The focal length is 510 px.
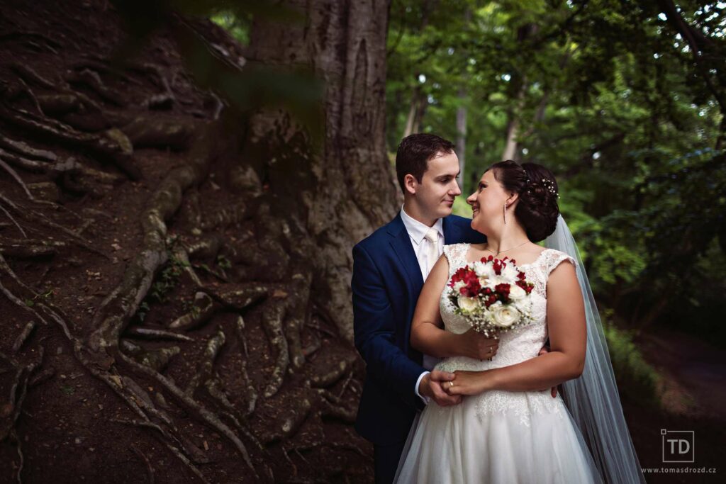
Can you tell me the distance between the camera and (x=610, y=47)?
5.45 metres

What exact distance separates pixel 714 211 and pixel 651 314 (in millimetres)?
9398

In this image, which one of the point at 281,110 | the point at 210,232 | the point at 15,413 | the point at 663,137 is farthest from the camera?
the point at 663,137

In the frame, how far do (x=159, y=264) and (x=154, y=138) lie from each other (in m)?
1.86

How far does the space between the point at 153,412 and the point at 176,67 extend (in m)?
5.70

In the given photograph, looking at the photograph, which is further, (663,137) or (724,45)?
(663,137)

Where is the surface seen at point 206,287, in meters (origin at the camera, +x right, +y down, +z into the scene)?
(-1.30, 0.38, 4.26)

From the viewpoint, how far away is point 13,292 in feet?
10.9

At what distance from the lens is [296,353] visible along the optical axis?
4379 millimetres

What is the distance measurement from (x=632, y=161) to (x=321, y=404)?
11174 mm

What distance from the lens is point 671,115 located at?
18.5 feet

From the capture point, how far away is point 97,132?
5078mm

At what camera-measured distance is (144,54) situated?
130 centimetres

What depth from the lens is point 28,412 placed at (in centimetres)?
288

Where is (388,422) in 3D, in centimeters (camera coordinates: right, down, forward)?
(13, 96, 272)

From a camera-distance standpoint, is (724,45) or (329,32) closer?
(724,45)

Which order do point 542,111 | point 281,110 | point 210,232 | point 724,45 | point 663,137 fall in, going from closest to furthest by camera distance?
point 281,110, point 724,45, point 210,232, point 663,137, point 542,111

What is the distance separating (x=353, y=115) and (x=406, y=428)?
337 centimetres

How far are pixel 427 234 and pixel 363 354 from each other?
2.39 ft

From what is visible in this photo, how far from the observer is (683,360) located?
13898 millimetres

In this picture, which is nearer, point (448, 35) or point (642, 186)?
point (642, 186)

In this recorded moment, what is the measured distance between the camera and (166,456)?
308 centimetres

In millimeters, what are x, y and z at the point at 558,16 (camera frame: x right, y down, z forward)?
(3919, -4524, 10258)
